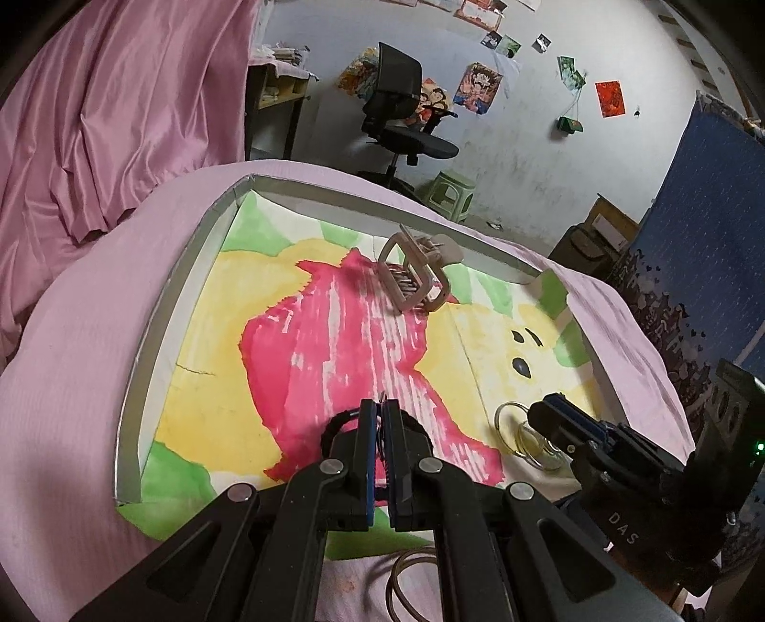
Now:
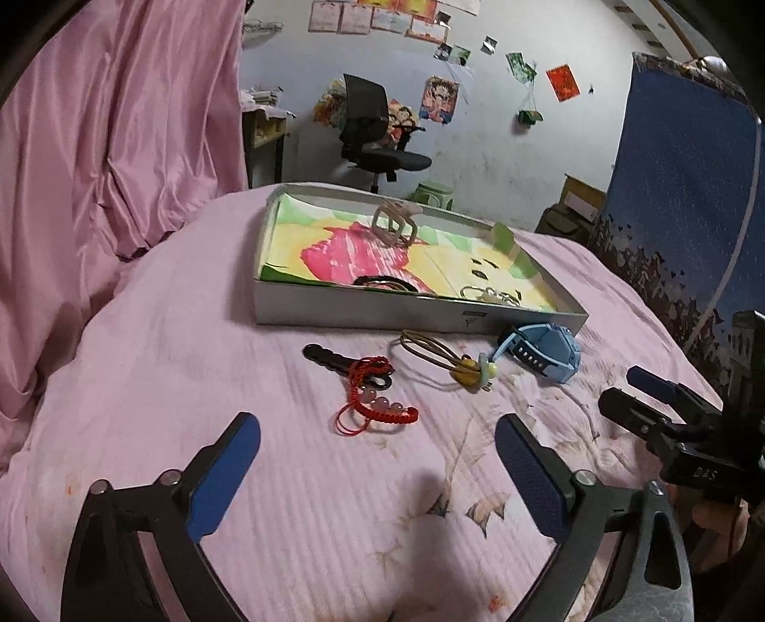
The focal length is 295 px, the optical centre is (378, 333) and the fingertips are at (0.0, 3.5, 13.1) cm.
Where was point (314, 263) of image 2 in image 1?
[261, 362]
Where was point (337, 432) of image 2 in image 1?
out of view
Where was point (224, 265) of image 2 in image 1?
[117, 351]
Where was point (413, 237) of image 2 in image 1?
[441, 298]
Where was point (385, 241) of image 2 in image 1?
[395, 300]
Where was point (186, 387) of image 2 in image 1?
out of view
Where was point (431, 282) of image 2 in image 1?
[455, 400]
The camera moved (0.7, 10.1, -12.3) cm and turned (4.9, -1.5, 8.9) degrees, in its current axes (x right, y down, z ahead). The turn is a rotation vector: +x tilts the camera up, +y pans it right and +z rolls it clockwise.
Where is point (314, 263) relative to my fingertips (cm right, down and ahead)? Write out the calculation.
Same point in image 1: (261, 362)
Lens distortion: small
Without the rotation = (261, 362) rotated by (-4.9, 1.5, -8.9) degrees = (276, 405)
Shift in y = 405 − 263 = 142 px
Pixels from centre = 405 − 333 = 72 px
Depth = (focal length × move down − pixels from centre × move ahead) / shift = (295 × 10.1 − 72 × (-12.3)) / 142 = (2979.5 − (-885.6)) / 142 = 3865.1 / 142 = 27.2 cm
Right of the camera ≈ -6.1 cm
Down from the camera ≈ -6.7 cm
Offset = (right, down, depth) − fingertips = (-6.1, -6.7, 27.2) − (0.0, 3.5, 13.1) = (-6.1, -10.2, 14.1) cm
If I closed now, would that point be between the fingertips? no
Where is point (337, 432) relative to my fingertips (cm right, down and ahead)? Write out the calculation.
Same point in image 1: out of view, so can't triangulate
Depth ≈ 13.6 cm
Right of the camera ≈ -1.9 cm
Down from the camera ≈ 4.8 cm
Offset = (right, down, depth) − fingertips = (-1.9, 4.8, 13.6) − (0.0, 3.5, 13.1) = (-1.9, 1.3, 0.5) cm
If I closed now, would that point be between the fingertips? maybe
